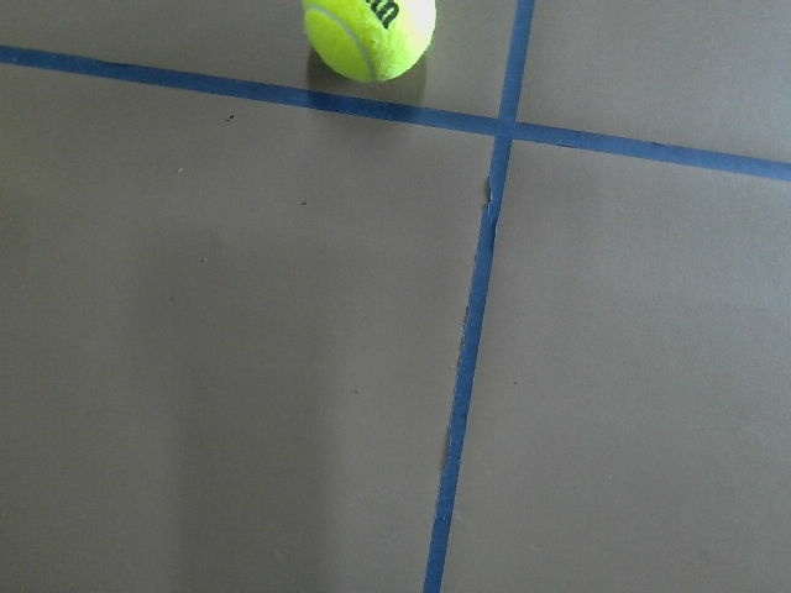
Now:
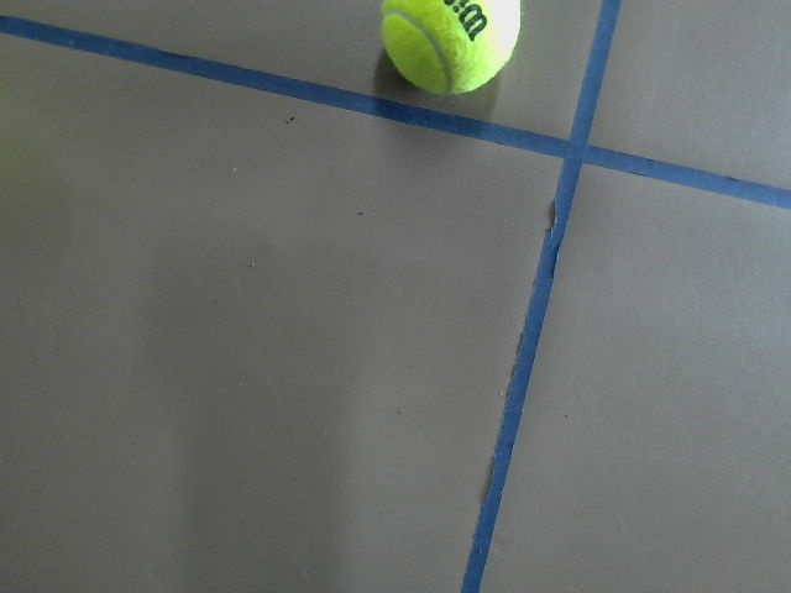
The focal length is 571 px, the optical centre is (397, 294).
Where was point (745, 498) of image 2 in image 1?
[694, 449]
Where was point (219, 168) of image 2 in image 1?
[165, 170]
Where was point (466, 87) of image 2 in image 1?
[390, 73]
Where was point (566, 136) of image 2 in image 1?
[495, 115]
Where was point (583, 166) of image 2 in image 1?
[514, 142]
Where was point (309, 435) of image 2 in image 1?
[271, 419]
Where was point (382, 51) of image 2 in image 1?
[309, 45]
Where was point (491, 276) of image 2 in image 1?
[433, 254]
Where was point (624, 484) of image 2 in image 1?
[576, 444]
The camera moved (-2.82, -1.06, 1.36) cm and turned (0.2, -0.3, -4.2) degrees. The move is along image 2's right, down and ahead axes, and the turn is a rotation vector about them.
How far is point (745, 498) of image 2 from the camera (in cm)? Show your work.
In image 1: (694, 449)
Lens distortion: small
Without the rotation = (694, 449) rotated by (-0.2, 0.3, 4.2) degrees = (686, 473)
Disparity in x = 686 - 745 = -59 px
Pixels from centre = 686 - 397 = 289 px
Depth = (focal length * move right - pixels from centre * move ahead) / disparity = (571 * (-2.82) - 289 * 1.36) / (-59) = (-1610.22 - 393.04) / (-59) = -2003.26 / (-59) = 34.0 cm
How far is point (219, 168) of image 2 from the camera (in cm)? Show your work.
In image 1: (165, 170)
Lens distortion: small
Without the rotation = (165, 170) rotated by (-0.2, 0.3, 4.2) degrees = (178, 156)
Disparity in x = 178 - 219 = -41 px
Pixels from centre = 178 - 397 = -219 px
Depth = (focal length * move right - pixels from centre * move ahead) / disparity = (571 * (-2.82) - (-219) * 1.36) / (-41) = (-1610.22 - (-297.84)) / (-41) = -1312.38 / (-41) = 32.0 cm
